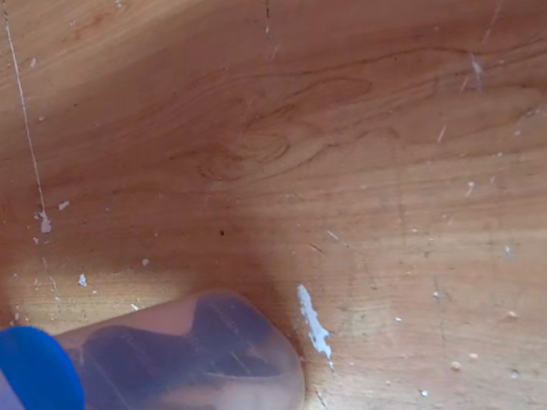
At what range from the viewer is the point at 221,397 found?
17.0 cm

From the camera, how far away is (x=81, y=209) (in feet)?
0.885

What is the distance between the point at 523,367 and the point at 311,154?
9.8 cm

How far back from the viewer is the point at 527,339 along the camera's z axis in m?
0.181

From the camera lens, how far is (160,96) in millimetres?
242

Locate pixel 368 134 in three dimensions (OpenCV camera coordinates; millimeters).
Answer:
(33, -25, 200)

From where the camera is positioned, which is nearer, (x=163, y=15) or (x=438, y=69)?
(x=438, y=69)

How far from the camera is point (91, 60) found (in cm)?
26.2

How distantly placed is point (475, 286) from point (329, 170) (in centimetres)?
6.3

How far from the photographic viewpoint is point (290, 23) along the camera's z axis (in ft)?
0.692

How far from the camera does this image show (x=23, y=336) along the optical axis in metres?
0.117

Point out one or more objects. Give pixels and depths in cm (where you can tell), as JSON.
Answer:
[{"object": "wooden table", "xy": [476, 91], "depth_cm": 18.4}, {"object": "toiletry kit", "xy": [163, 378]}]

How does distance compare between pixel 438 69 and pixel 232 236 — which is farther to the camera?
pixel 232 236

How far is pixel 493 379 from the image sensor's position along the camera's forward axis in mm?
186

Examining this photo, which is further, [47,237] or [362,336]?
[47,237]

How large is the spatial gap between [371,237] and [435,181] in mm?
29

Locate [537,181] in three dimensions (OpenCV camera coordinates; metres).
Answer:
(0.079, -0.007, 0.178)

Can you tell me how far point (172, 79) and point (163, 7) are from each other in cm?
3.3
